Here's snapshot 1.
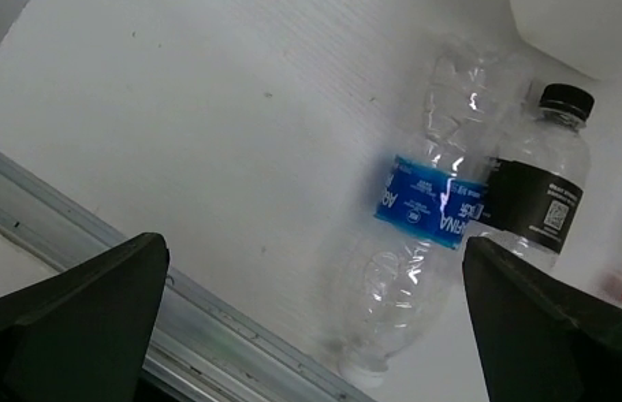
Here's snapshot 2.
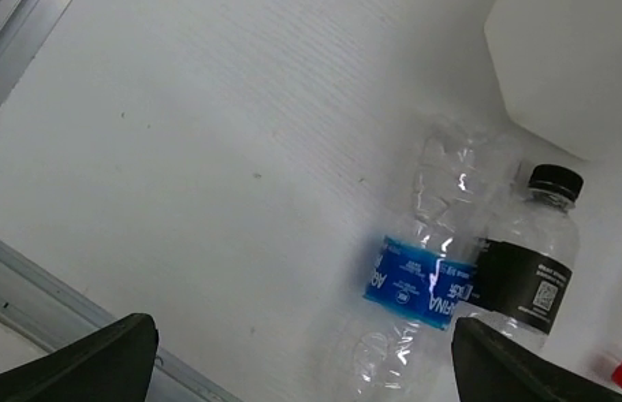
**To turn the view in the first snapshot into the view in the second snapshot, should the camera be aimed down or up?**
up

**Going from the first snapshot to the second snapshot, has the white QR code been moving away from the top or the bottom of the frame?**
the top

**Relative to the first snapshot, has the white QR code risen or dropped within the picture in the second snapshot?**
dropped

